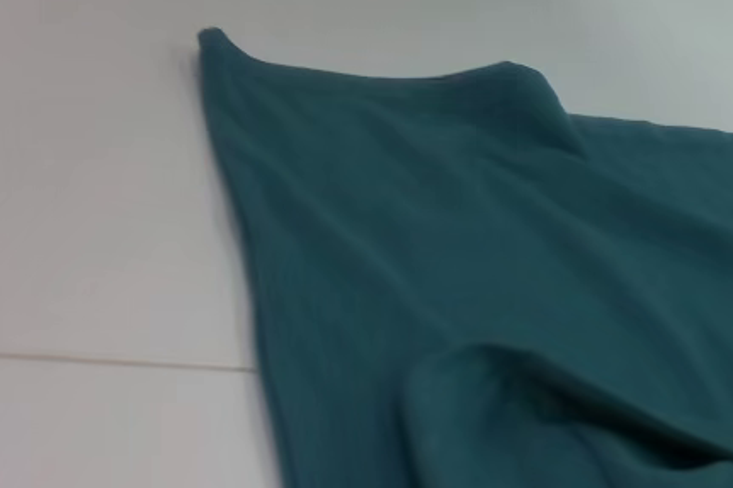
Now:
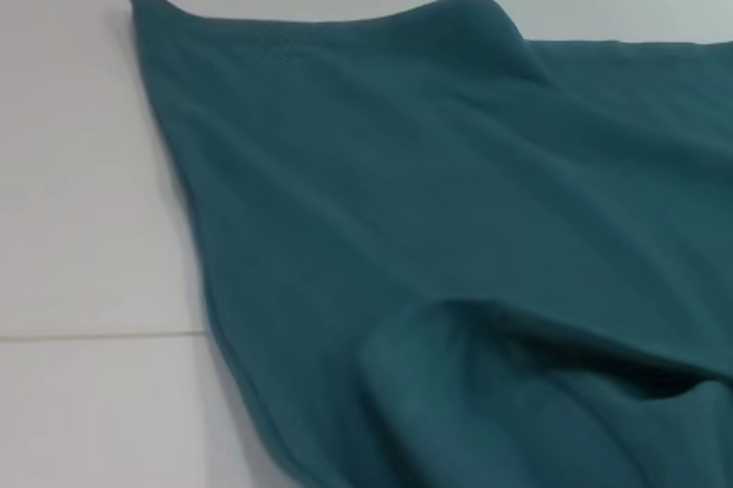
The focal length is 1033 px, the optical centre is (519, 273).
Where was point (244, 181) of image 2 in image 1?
[297, 223]
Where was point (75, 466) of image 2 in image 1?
[133, 482]
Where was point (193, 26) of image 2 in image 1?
[255, 70]
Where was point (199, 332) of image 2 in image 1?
[249, 369]
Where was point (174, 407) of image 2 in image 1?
[225, 434]
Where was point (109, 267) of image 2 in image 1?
[169, 295]
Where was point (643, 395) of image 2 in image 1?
[663, 465]
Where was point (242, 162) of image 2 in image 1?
[296, 205]
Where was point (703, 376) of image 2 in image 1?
[718, 455]
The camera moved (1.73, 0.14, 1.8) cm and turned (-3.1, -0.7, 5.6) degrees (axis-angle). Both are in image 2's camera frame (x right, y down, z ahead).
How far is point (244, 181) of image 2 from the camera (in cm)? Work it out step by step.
Same point in image 1: (297, 223)
Lens distortion: small
Corrected for the turn = (297, 223) rotated by (3.1, 0.7, -5.6) degrees = (303, 188)
Shift in x = 303 − 244 = 59 px
Pixels from centre = 303 − 519 = -216 px
Depth = (focal length × move right − pixels from centre × move ahead) / shift = (1033 × 1.73 − (-216) × 1.8) / 59 = (1787.09 − (-388.8)) / 59 = 2175.89 / 59 = 36.9 cm
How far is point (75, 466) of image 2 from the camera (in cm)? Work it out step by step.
Same point in image 1: (133, 482)
Lens distortion: small
Corrected for the turn = (133, 482) rotated by (3.1, 0.7, -5.6) degrees = (170, 459)
Shift in x = 170 − 75 = 95 px
Pixels from centre = 170 − 519 = -349 px
Depth = (focal length × move right − pixels from centre × move ahead) / shift = (1033 × 1.73 − (-349) × 1.8) / 95 = (1787.09 − (-628.2)) / 95 = 2415.29 / 95 = 25.4 cm
